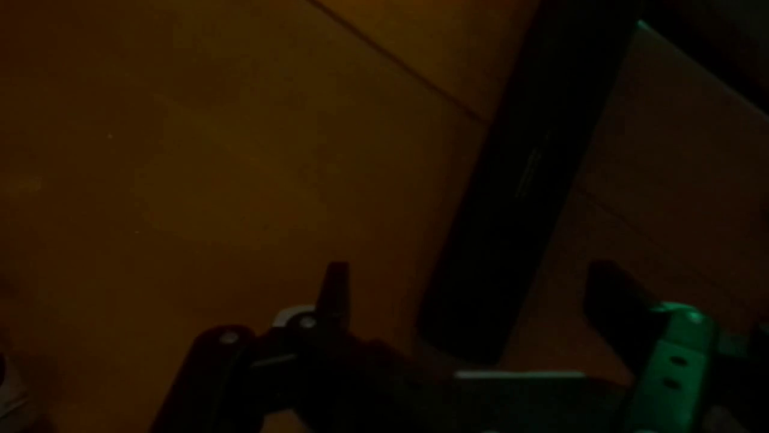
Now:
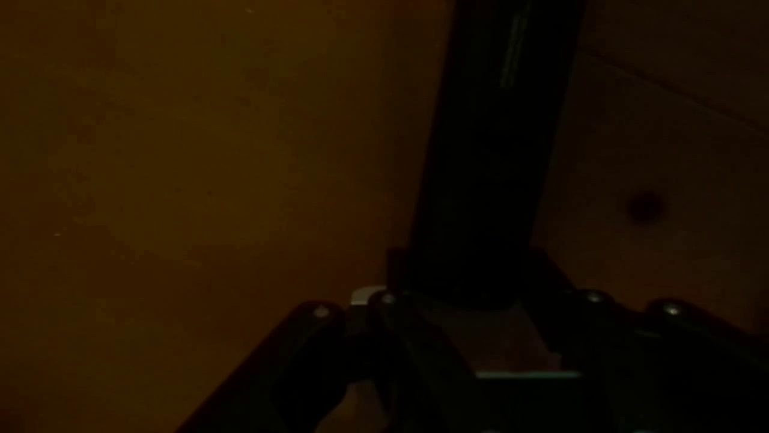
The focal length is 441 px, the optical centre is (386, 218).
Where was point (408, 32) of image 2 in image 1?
[446, 140]
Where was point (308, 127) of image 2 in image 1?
[354, 193]
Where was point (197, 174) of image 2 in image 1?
[260, 209]
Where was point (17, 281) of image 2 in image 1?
[95, 260]
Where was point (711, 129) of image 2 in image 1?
[665, 265]
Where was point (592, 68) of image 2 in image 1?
[580, 198]
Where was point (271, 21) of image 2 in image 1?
[346, 109]
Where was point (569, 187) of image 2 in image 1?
[546, 285]
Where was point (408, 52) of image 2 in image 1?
[444, 154]
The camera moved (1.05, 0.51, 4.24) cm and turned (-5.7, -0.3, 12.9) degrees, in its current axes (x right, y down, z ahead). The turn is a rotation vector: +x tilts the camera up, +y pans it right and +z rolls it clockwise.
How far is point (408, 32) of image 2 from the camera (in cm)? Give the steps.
Match in image 1: (446, 140)
Lens distortion: small
Without the rotation = (446, 140) rotated by (5.7, 0.3, -12.9) degrees = (425, 82)
Parallax in y = 82 - 32 = 50 px
Pixels from centre = 82 - 218 = -136 px
Depth = (focal length * move down - pixels from centre * move ahead) / parallax = (441 * 0.51 - (-136) * 4.24) / 50 = (224.91 - (-576.64)) / 50 = 801.55 / 50 = 16.0 cm
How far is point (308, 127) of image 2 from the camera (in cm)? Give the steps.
Match in image 1: (354, 193)
Lens distortion: small
Without the rotation = (354, 193) rotated by (5.7, 0.3, -12.9) degrees = (346, 157)
Parallax in x = 346 - 308 = 38 px
Pixels from centre = 346 - 386 = -40 px
Depth = (focal length * move right - pixels from centre * move ahead) / parallax = (441 * 1.05 - (-40) * 4.24) / 38 = (463.05 - (-169.6)) / 38 = 632.65 / 38 = 16.6 cm
